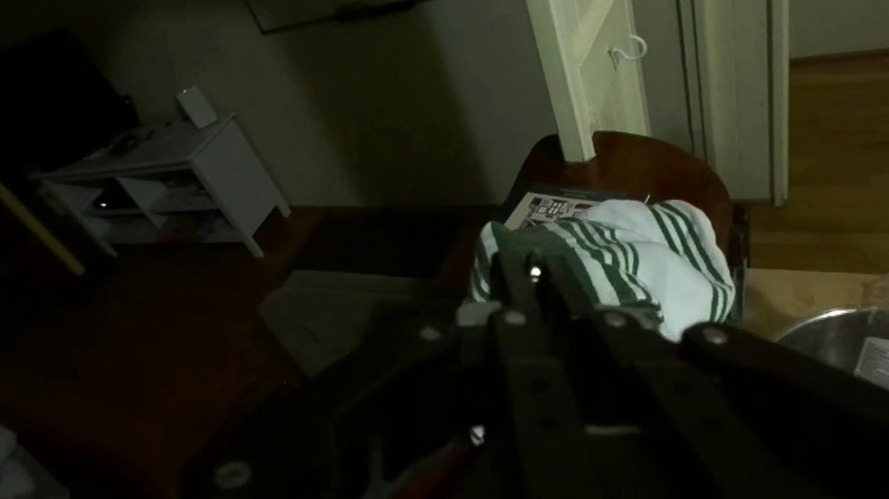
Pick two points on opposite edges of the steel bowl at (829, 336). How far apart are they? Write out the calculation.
Physical size ≈ 4.6 cm
Edges: (855, 308), (857, 360)
Size in pixels = √((857 − 855)² + (360 − 308)²) = 52 px
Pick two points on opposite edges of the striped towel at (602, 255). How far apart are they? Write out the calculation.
Physical size ≈ 24.0 cm
Edges: (481, 232), (732, 281)
Size in pixels = √((732 − 481)² + (281 − 232)²) = 256 px
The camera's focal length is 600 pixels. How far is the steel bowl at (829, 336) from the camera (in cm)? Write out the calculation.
Depth = focal length × physical size ÷ size in pixels = 600 × 4.6 ÷ 52 = 53.1 cm
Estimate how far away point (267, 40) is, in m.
2.47
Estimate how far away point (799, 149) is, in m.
2.19
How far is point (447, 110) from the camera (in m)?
2.33
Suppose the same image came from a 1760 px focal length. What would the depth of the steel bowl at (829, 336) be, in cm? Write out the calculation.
Depth = focal length × physical size ÷ size in pixels = 1760 × 4.6 ÷ 52 = 155.7 cm
